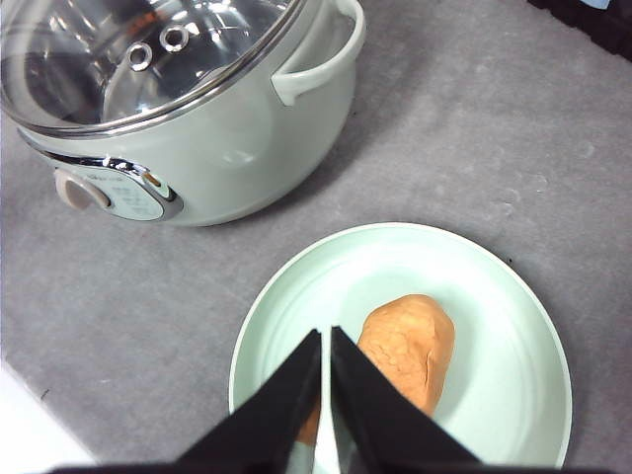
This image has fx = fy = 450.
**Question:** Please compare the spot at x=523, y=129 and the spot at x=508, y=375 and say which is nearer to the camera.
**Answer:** The spot at x=508, y=375.

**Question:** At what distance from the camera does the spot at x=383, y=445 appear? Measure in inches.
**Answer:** 2.8 inches.

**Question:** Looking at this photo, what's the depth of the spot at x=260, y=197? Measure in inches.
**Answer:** 12.8 inches.

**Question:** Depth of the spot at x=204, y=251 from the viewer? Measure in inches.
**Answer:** 14.3 inches.

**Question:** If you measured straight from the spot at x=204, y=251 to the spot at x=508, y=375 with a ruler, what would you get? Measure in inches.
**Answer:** 9.4 inches.

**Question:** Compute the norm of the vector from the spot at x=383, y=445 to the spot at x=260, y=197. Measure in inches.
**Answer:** 10.5 inches.

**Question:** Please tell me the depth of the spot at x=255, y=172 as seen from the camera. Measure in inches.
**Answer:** 11.8 inches.

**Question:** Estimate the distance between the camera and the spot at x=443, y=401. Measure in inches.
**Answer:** 10.9 inches.

